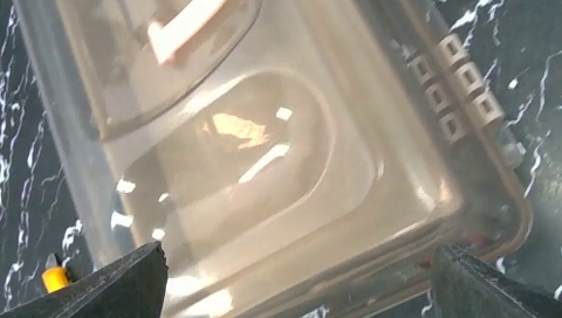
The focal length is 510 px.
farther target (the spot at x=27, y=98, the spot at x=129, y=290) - the spot at x=27, y=98
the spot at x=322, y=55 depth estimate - 218 millimeters
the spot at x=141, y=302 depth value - 125 millimeters
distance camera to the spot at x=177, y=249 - 244 millimeters
